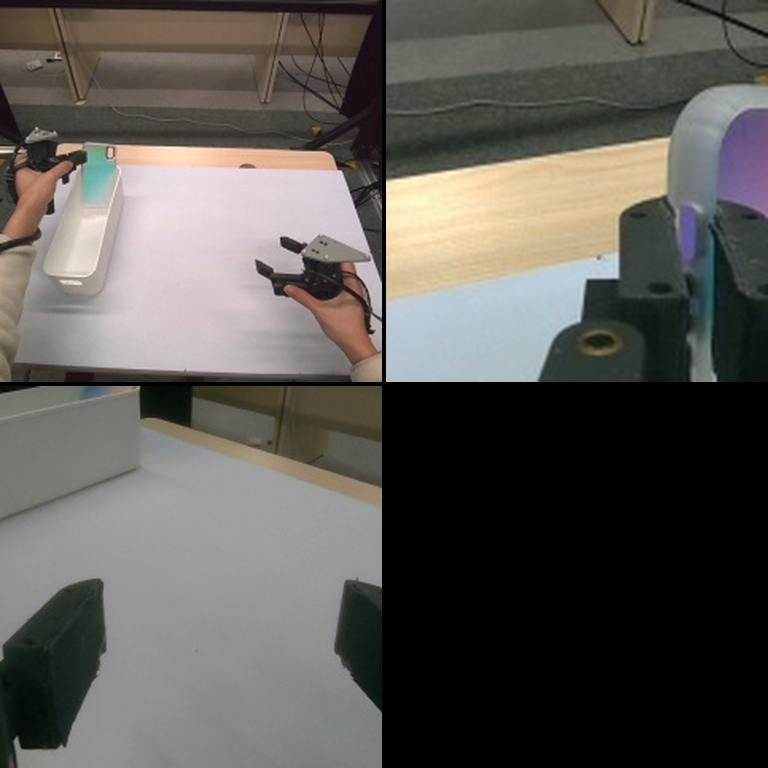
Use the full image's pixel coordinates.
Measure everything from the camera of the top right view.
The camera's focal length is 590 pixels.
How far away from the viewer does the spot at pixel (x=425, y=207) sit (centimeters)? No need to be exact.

33 centimeters.

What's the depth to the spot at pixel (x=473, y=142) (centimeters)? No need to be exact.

138 centimeters.

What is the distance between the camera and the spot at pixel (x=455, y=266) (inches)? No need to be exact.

12 inches.

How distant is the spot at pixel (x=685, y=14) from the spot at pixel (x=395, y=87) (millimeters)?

938 millimeters.

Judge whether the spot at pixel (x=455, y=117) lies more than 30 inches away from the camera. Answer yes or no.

Yes.

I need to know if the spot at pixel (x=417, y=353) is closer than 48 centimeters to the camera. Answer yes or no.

Yes.

